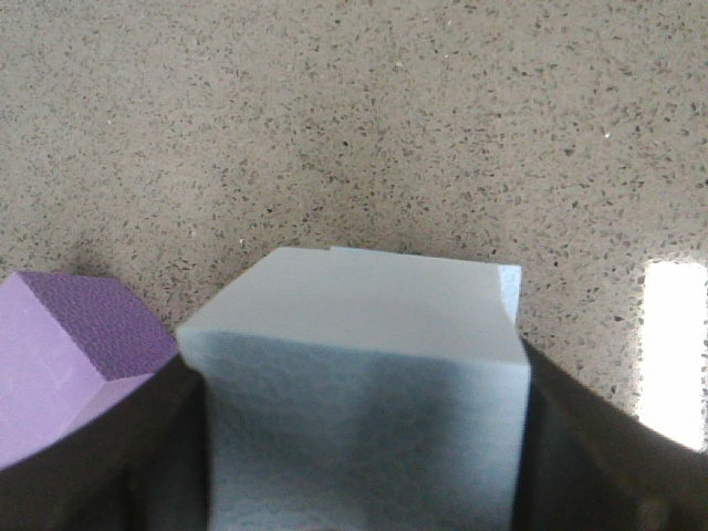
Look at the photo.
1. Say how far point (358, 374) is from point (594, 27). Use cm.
19.9 cm.
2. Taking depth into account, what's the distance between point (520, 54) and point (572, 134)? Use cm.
4.1 cm.
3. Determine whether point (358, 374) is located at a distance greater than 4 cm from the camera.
Yes.
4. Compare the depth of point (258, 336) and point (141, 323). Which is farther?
Point (141, 323).
